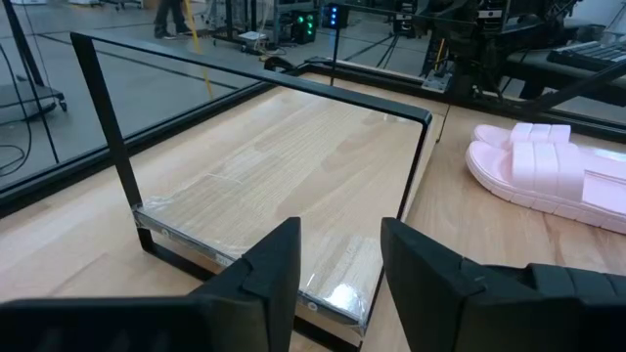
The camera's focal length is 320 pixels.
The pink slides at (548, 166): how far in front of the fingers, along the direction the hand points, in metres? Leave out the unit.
0.265
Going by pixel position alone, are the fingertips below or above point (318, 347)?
above
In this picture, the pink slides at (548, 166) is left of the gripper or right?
right
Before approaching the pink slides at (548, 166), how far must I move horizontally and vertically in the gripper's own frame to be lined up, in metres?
right: 0.270, down: 0.060
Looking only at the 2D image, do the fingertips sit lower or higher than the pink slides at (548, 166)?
lower
